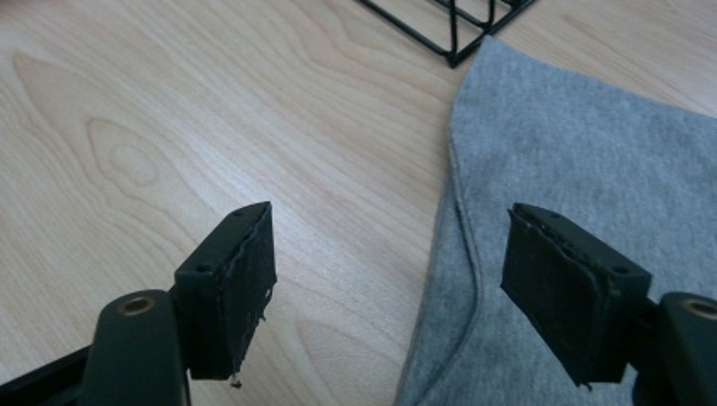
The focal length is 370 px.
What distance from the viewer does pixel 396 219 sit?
0.147m

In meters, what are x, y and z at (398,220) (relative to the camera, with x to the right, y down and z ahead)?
(0.016, 0.007, 0.147)

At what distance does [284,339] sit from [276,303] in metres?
0.012

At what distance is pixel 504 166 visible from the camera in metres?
0.156

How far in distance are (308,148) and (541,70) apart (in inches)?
4.80

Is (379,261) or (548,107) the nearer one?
(379,261)

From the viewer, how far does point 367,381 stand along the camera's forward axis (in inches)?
4.75

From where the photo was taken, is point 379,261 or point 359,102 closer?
point 379,261

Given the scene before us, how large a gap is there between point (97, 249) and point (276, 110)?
0.293 ft

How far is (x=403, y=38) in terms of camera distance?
0.195 metres

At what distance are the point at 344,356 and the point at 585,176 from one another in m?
0.126

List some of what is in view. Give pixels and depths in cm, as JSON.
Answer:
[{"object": "grey beanie", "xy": [592, 144], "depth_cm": 16.6}]

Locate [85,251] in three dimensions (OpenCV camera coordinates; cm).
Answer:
(-9.9, 1.8, 13.2)

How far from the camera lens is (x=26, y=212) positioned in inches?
5.41

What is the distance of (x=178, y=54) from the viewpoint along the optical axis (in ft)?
0.585

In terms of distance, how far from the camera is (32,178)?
0.144 metres

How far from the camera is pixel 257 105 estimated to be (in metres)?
0.168

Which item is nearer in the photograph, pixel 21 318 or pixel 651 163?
pixel 21 318
